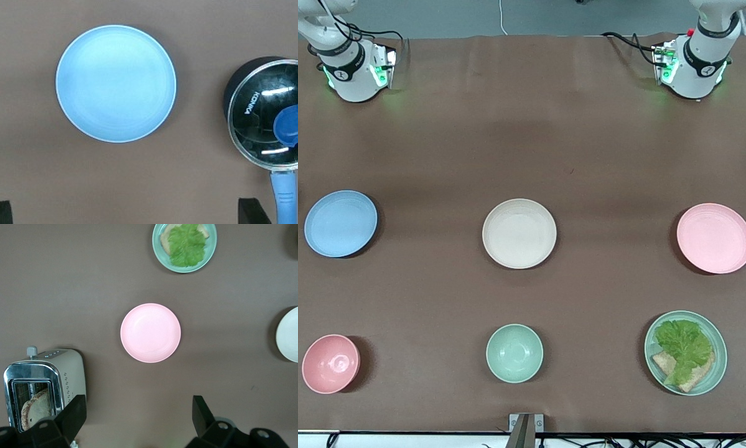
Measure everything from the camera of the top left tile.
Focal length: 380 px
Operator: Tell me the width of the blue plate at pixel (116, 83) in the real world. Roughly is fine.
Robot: 0.20 m
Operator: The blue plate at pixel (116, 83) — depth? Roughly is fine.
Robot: 0.65 m
